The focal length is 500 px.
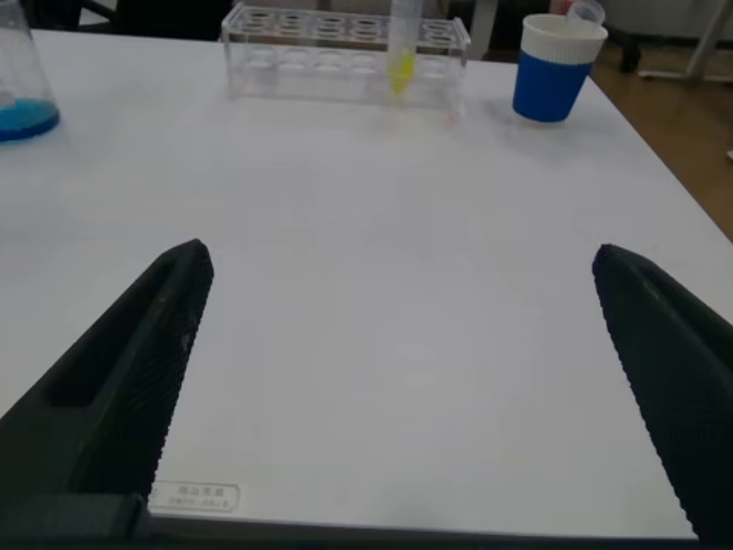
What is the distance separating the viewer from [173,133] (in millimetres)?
453

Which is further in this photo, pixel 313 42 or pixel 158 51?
pixel 158 51

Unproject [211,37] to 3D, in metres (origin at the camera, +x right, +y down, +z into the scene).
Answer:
(-0.368, -0.564, 1.176)

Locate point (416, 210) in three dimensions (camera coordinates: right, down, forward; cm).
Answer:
(3.9, -5.1, 39.1)

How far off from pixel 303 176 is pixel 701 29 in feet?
12.520

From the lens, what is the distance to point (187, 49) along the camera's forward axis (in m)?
0.605

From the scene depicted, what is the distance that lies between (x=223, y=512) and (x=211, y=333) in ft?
0.343

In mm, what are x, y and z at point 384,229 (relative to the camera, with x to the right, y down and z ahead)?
(13, -33, 370)

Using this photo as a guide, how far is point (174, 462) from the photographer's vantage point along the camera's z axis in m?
0.228

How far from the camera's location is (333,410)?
0.836ft

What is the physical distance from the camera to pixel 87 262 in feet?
1.061

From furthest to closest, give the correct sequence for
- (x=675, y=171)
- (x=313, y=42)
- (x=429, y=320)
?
(x=675, y=171), (x=313, y=42), (x=429, y=320)

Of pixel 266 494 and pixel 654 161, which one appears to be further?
pixel 654 161

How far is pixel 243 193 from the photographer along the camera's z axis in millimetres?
391

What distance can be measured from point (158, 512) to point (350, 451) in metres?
0.088

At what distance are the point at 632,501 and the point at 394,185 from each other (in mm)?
278

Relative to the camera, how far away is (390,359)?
28.2 centimetres

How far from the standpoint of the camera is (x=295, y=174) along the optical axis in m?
0.416

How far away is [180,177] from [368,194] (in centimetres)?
15.3

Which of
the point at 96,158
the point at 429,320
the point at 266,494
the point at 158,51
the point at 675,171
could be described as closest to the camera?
the point at 266,494

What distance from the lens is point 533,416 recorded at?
0.260m

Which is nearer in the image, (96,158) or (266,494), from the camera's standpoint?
(266,494)

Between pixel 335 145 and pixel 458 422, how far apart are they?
289mm
